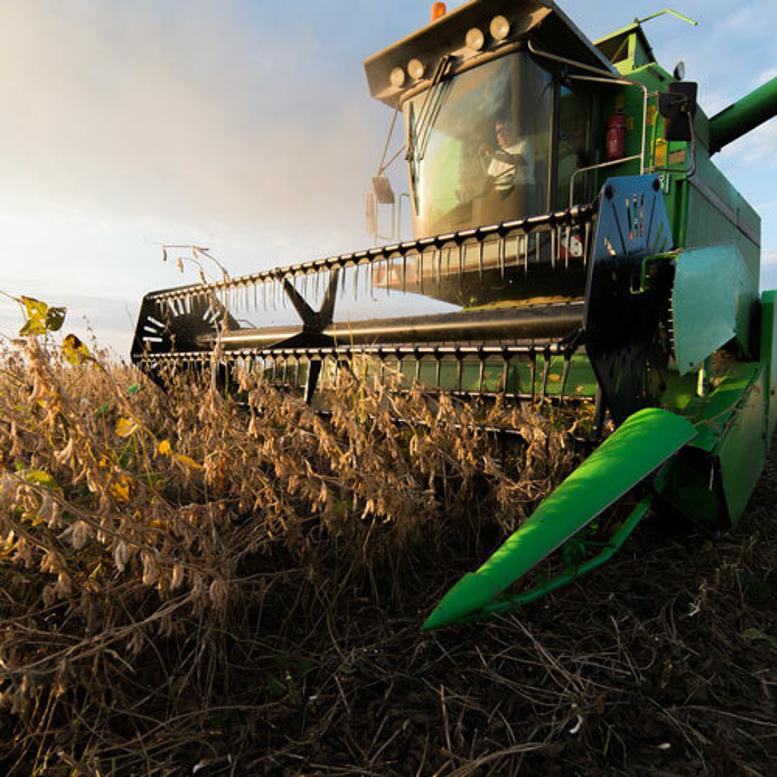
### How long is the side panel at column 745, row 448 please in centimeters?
98cm

